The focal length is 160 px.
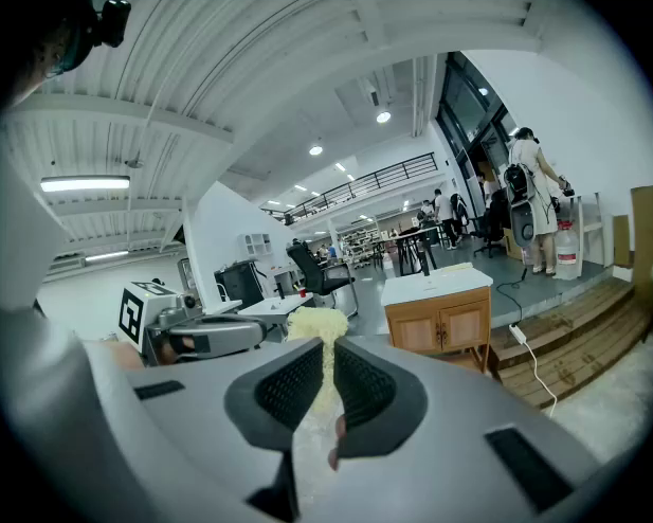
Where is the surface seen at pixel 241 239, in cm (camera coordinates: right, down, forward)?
(-216.8, -54.9, 378.5)

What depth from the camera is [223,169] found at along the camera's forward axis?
187.0 cm

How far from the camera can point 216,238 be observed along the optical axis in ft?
9.525

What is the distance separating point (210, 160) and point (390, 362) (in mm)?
2687

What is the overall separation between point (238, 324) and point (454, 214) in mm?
6478

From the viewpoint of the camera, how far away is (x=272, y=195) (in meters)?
6.285

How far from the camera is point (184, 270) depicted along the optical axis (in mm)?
3369

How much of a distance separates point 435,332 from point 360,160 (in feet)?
23.316

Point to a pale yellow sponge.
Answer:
[312, 327]

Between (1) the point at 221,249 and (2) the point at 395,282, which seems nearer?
(2) the point at 395,282

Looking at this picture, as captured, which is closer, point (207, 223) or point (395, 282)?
point (395, 282)

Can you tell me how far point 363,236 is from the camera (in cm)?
613.9

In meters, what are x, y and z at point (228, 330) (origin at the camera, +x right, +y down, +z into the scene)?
(-0.103, 0.073, 0.144)

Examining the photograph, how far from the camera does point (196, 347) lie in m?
0.128

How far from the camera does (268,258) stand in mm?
4616

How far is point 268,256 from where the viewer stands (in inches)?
182.89

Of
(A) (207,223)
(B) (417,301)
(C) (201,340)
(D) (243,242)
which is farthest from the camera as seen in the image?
(D) (243,242)

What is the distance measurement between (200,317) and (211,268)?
10.076ft
